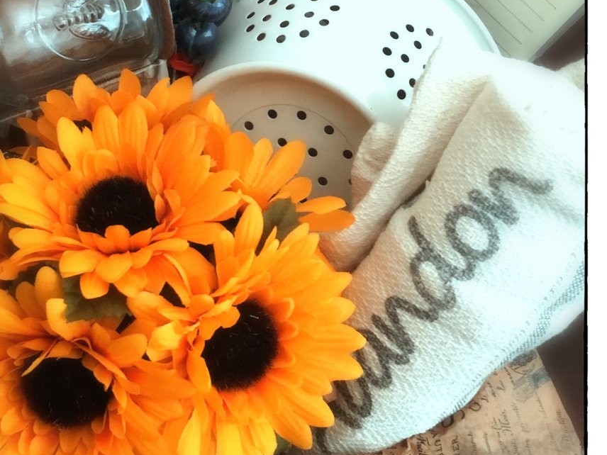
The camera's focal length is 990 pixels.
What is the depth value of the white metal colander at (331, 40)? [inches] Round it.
24 in

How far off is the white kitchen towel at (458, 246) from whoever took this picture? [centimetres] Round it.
56 cm

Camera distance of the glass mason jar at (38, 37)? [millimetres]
615 mm

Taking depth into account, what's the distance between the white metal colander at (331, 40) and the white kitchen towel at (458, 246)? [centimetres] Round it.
15 cm

